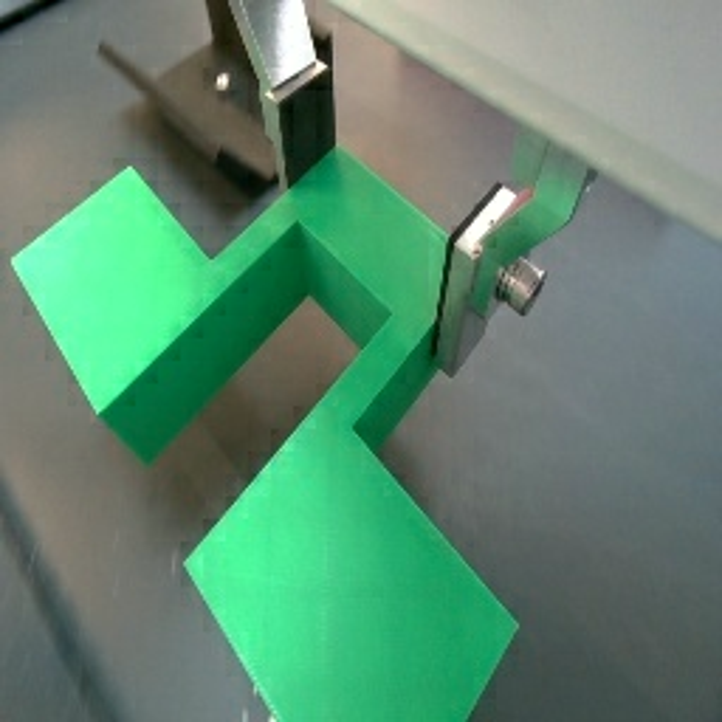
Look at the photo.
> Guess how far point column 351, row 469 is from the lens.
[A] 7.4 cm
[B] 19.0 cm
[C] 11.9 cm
C
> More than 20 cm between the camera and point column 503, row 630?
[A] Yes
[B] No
B
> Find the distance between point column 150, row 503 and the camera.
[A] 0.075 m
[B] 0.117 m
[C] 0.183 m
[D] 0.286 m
C
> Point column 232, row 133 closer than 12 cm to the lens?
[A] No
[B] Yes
A
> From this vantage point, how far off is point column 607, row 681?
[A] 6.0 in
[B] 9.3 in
A
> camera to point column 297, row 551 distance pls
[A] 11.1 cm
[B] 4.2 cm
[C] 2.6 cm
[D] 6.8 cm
A
